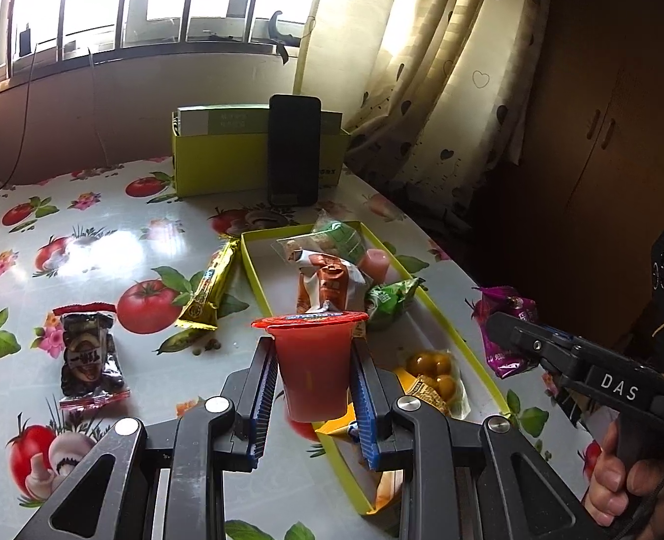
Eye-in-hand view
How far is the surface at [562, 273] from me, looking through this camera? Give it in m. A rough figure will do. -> 0.73
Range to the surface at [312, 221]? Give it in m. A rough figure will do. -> 0.41
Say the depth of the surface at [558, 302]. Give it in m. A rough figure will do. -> 0.75
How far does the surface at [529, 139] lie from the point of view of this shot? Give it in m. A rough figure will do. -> 0.75
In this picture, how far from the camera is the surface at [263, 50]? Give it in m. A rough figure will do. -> 0.52
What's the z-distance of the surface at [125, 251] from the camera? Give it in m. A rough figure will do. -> 0.29
